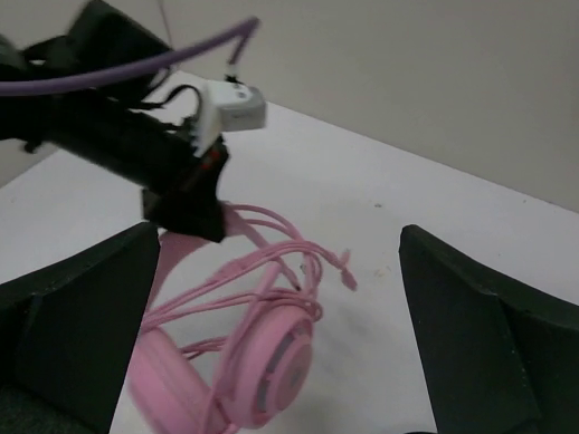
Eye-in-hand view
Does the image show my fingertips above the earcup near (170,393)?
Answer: Yes.
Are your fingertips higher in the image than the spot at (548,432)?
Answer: Yes.
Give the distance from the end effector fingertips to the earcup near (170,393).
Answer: 22.8 centimeters.
